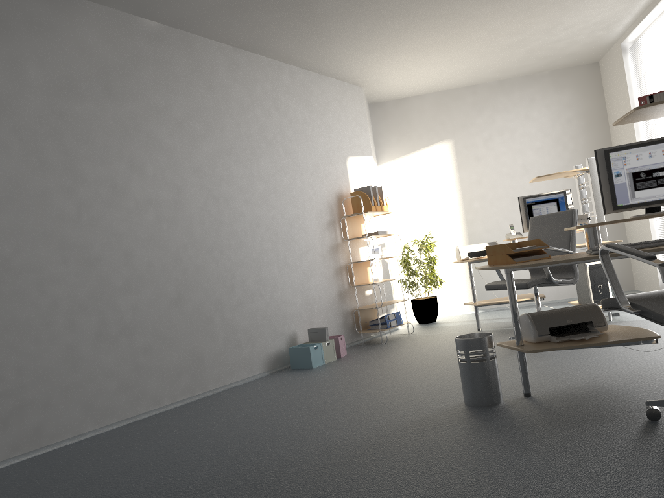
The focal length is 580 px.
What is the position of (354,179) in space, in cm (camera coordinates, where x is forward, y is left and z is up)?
(664, -26, 80)

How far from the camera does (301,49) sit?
558 cm

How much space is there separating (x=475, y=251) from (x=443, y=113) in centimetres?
246

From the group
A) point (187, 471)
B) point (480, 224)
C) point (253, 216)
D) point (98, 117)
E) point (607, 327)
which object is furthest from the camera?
point (480, 224)

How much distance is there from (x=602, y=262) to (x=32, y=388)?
3213 millimetres

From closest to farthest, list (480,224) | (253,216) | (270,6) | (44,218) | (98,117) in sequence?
(44,218) < (98,117) < (270,6) < (253,216) < (480,224)

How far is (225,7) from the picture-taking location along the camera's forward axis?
178 inches

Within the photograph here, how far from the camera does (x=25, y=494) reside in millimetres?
2702

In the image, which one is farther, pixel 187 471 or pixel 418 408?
pixel 418 408

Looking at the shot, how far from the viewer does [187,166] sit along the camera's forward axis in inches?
183

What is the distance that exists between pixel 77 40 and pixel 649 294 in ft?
12.7

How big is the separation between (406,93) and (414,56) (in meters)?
1.39

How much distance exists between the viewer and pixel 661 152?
3.17 meters

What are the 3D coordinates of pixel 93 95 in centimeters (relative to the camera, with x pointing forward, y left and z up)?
(405, 168, 108)

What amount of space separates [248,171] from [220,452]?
2.89m

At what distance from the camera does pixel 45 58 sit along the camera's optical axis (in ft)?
12.5

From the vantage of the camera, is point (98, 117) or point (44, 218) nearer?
point (44, 218)

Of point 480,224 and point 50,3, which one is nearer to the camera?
point 50,3

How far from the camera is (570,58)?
7.07 m

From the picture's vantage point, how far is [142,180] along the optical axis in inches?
169

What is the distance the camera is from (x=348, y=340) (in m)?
6.12

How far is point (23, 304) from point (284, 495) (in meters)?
2.18

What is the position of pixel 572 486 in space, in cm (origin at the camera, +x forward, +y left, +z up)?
(196, -82, -81)
